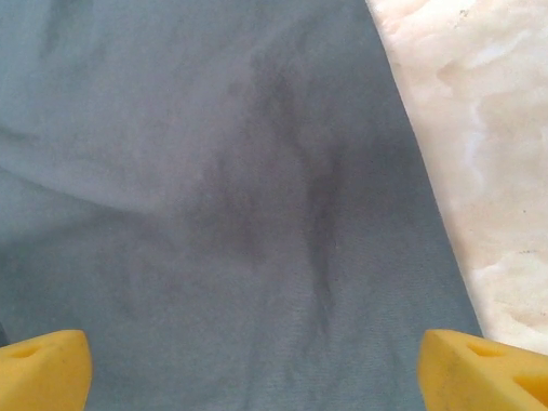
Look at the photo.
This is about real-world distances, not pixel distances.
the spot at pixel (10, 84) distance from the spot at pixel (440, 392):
32cm.
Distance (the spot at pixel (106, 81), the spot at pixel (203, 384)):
19cm.
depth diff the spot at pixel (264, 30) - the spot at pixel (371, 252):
3cm.
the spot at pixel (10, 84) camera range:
28cm.
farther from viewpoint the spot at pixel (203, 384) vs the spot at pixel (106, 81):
The spot at pixel (106, 81).
